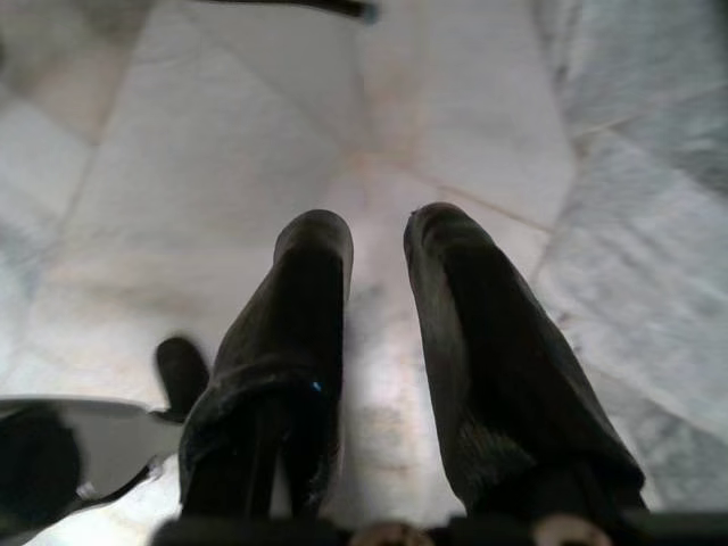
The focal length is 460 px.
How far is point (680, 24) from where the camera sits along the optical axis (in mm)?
703

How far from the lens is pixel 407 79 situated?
0.653m

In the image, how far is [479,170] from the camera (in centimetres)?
65.8

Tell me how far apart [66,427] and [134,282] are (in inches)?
14.28

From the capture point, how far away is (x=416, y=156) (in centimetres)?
65.5

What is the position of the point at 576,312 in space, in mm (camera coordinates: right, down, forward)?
(314, 59, 669)

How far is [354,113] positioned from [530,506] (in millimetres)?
637

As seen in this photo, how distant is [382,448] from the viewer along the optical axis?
2.199 ft

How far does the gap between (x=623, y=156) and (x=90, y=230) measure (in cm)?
77.3

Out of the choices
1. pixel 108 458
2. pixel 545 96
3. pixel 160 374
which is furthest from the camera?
pixel 545 96

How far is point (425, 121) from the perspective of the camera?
65.4 cm

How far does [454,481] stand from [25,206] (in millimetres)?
781

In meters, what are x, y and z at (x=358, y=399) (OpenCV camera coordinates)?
(0.000, 0.184, 0.669)

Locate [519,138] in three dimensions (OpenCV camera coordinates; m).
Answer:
(0.228, -0.188, 0.656)

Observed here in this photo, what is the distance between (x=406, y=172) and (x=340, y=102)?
13.5 cm

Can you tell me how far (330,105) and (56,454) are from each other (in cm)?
51.9

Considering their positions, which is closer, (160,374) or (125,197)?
(160,374)

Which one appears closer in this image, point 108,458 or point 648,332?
point 108,458

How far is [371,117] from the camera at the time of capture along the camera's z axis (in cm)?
65.5

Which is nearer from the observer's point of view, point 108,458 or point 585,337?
point 108,458

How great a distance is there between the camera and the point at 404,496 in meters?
0.672

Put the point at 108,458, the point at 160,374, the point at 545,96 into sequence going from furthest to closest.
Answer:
the point at 545,96 > the point at 160,374 > the point at 108,458

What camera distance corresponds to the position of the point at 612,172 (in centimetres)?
65.9
